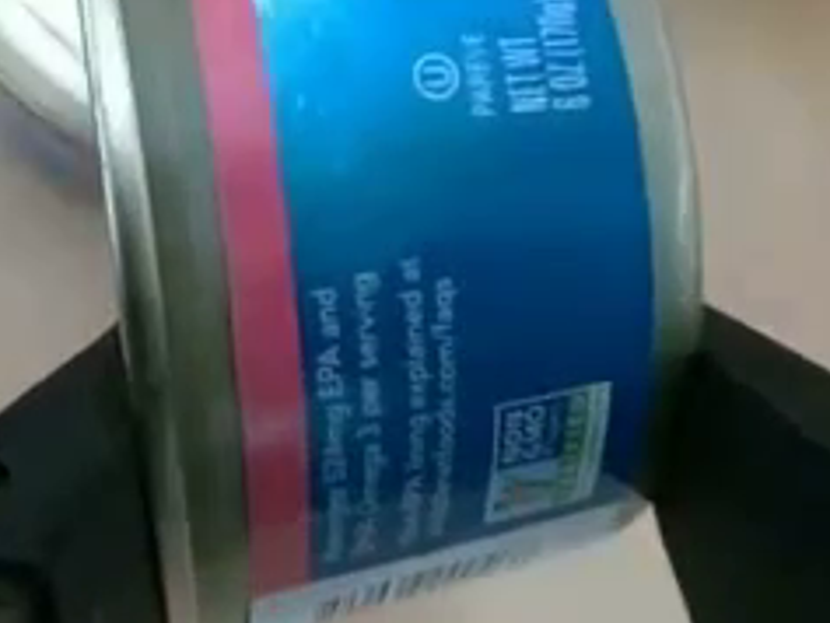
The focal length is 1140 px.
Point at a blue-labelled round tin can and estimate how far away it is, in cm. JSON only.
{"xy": [369, 180], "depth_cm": 7.4}
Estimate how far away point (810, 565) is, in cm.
7.3
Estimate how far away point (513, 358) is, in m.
0.08
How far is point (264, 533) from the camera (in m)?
0.08
